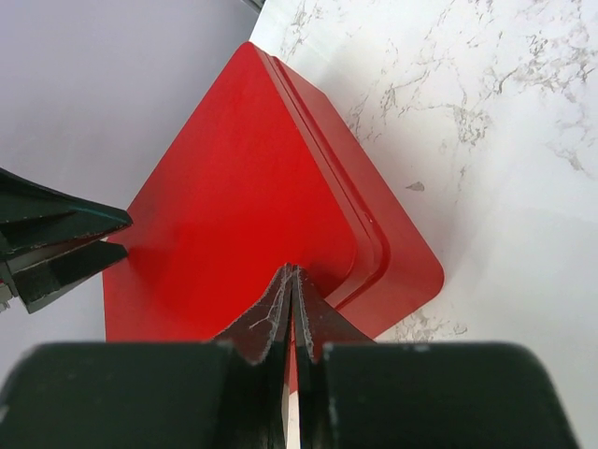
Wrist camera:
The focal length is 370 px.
Please tell me the depth of the point at <448, 249> as seen from the camera.
1) 19.1 cm
2) 8.8 cm
1

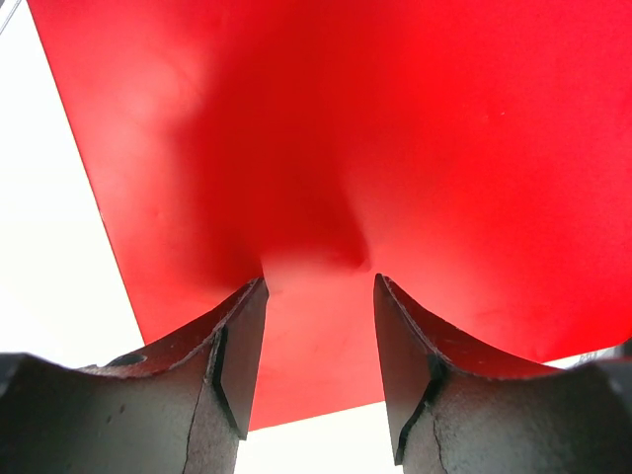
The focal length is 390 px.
Please tell me the depth of the point at <227, 64> as seen from the camera.
1) 6.2 cm
2) 13.0 cm
2

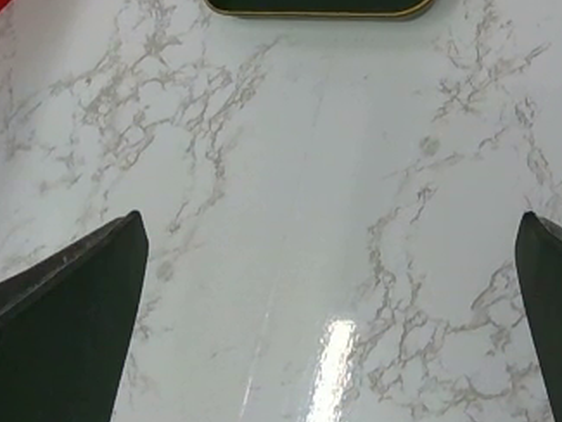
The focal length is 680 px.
Please tell me the depth of the point at <80, 172> as seen from the camera.
1) 31.7 cm
2) 52.0 cm
3) 19.4 cm
4) 85.1 cm
2

